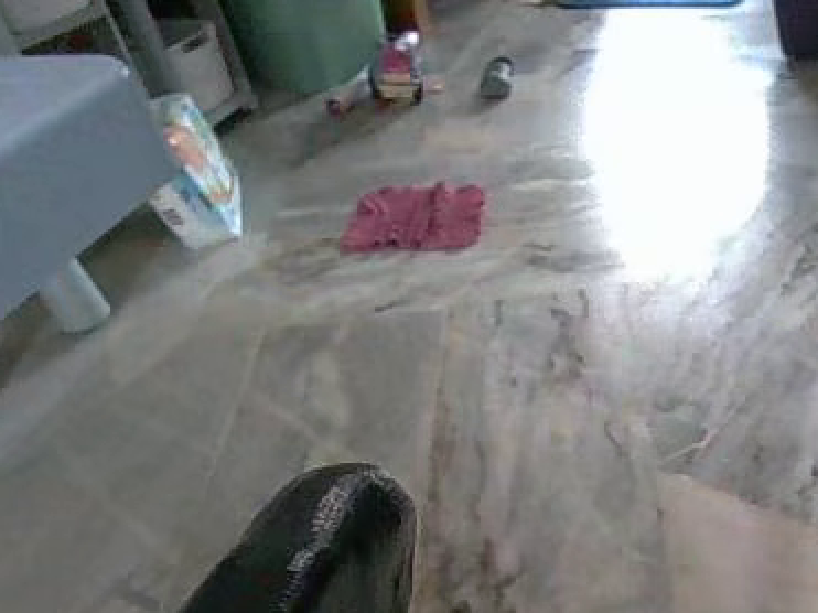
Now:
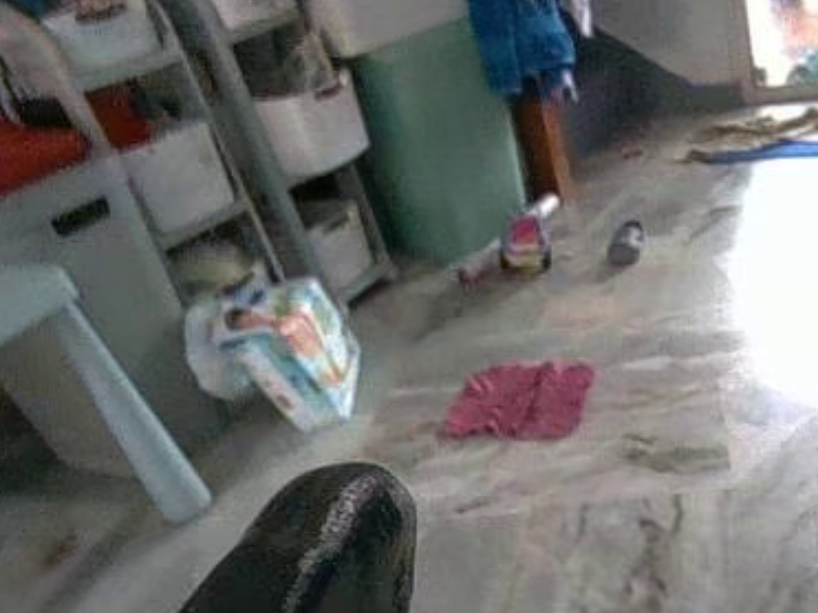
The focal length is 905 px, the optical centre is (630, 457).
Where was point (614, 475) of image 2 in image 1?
[520, 276]
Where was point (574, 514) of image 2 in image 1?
[489, 308]
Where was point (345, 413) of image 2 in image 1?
[236, 231]
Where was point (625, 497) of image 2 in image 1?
[534, 293]
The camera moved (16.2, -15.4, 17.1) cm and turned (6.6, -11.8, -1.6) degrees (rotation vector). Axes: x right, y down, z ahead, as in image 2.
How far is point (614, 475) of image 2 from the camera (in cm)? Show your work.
Same point in image 1: (520, 276)
Lens distortion: small
Without the rotation = (520, 276) rotated by (-6.6, 11.8, 1.6) degrees = (711, 383)
Disparity in x = 711 − 614 = 97 px
Pixels from centre = 711 − 630 = 81 px
Depth = (focal length × move right − pixels from centre × move ahead) ÷ disparity = (905 × 16.2 − 81 × 17.1) ÷ 97 = (14661 − 1385.1) ÷ 97 = 13275.9 ÷ 97 = 136.9 cm
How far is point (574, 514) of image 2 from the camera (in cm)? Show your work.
Same point in image 1: (489, 308)
Lens distortion: small
Without the rotation = (489, 308) rotated by (-6.6, 11.8, 1.6) degrees = (680, 414)
Disparity in x = 680 − 574 = 106 px
Pixels from centre = 680 − 630 = 50 px
Depth = (focal length × move right − pixels from centre × move ahead) ÷ disparity = (905 × 16.2 − 50 × 17.1) ÷ 106 = (14661 − 855) ÷ 106 = 13806 ÷ 106 = 130.2 cm
